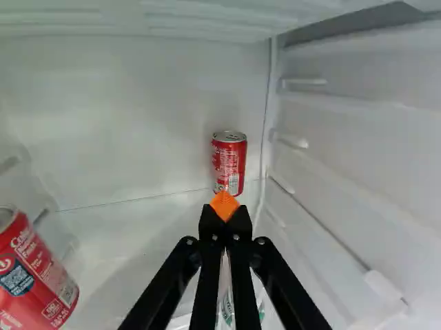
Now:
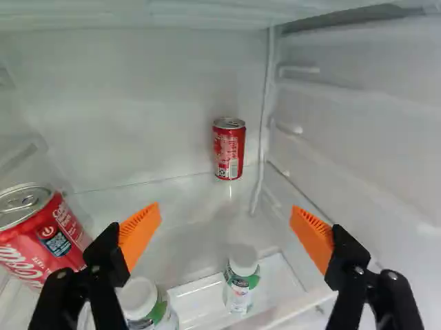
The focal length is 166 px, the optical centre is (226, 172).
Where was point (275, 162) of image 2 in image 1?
[279, 178]
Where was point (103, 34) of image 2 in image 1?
[97, 42]
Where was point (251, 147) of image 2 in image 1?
[252, 162]
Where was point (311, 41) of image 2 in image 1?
[316, 52]
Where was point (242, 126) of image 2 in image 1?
[243, 139]
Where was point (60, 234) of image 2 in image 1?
[19, 267]
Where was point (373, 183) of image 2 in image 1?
[395, 204]
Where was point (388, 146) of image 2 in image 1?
[411, 161]
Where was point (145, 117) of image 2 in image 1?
[139, 129]
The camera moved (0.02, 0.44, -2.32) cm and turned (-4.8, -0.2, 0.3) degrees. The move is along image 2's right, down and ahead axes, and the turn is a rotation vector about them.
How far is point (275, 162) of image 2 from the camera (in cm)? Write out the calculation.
In image 1: (279, 178)
Lens distortion: small
Corrected for the turn = (279, 178) rotated by (4.8, 0.2, -0.3) degrees = (280, 164)
Shift in x = 280 - 275 = 5 px, too small to triangulate
Estimated depth: about 34.4 cm
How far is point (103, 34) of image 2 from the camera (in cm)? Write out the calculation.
In image 1: (97, 42)
Lens distortion: too large to triangulate
Estimated depth: about 20.2 cm
